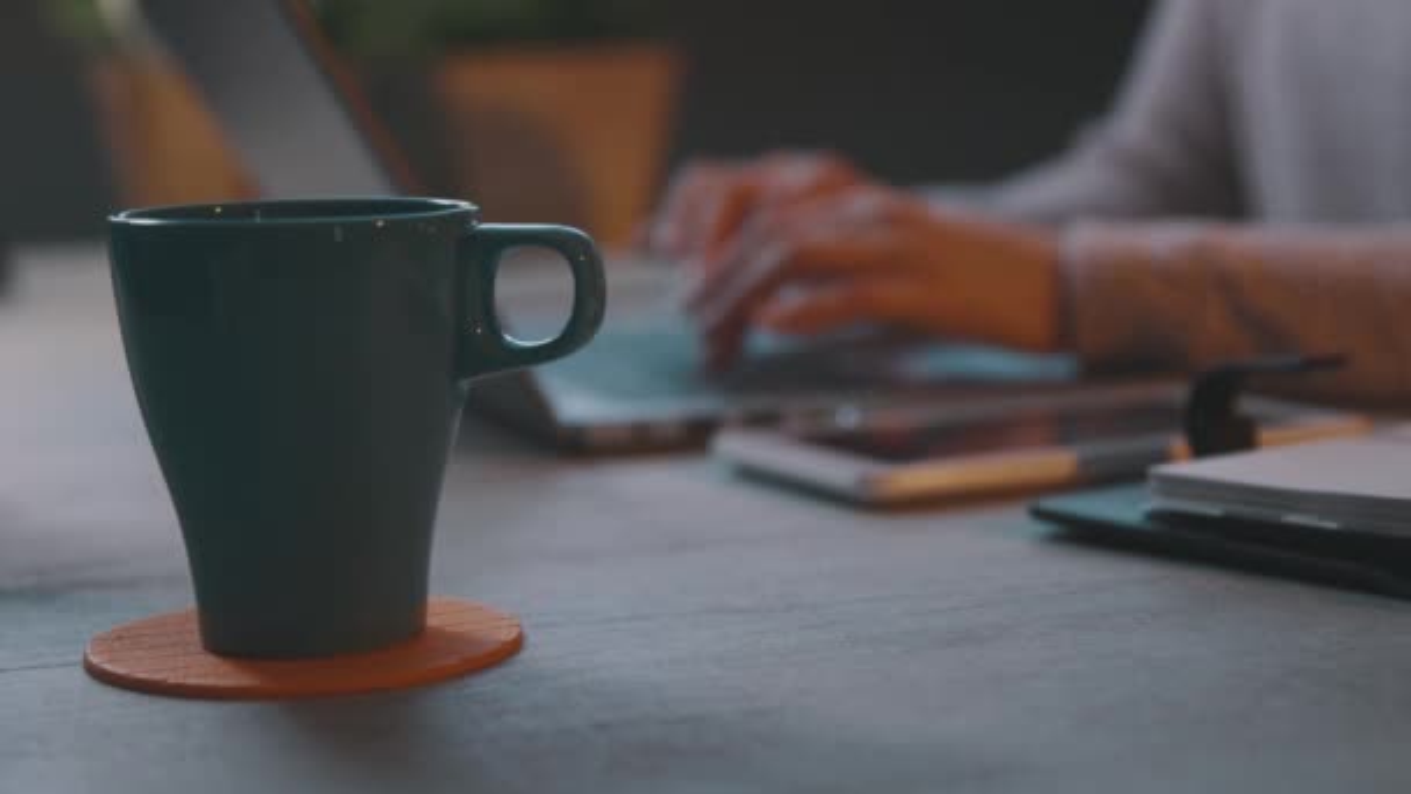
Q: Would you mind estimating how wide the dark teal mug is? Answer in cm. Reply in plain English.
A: Around 8.0cm, I'd say.
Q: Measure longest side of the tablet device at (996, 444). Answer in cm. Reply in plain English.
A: Estimated 20.6cm.
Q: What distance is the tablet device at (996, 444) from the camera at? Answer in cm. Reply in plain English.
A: Somewhere near 89.3cm.
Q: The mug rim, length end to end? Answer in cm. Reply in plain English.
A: Somewhere around 8.9cm.
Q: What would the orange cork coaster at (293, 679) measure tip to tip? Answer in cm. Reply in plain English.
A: Around 10.4cm, longest side.
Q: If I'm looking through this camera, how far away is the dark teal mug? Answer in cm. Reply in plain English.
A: It's roughly 64.9cm from the lens.
